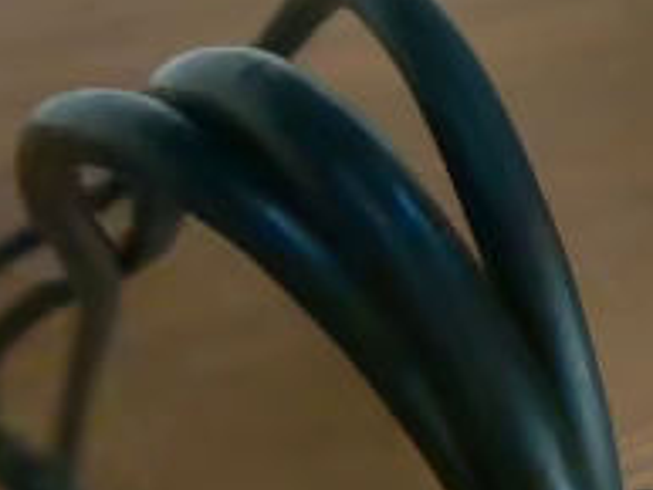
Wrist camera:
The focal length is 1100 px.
sensor-to-point at (495, 238) distance	7.5 cm
sensor-to-point at (238, 167) distance	7.5 cm
sensor-to-point at (204, 190) distance	7.5 cm
sensor-to-point at (45, 397) distance	50.4 cm
sensor-to-point at (289, 224) distance	7.3 cm
